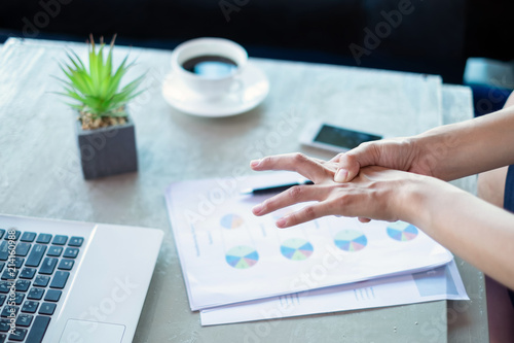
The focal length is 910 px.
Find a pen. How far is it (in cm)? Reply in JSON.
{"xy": [273, 189], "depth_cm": 109.5}
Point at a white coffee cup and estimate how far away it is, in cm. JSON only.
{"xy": [203, 80], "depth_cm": 120.0}
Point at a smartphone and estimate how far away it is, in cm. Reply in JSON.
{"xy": [334, 137], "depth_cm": 117.3}
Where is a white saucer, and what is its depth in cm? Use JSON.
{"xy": [220, 104], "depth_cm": 122.3}
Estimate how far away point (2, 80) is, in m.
1.197
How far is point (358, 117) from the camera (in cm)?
121.9
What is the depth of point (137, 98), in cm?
123.5
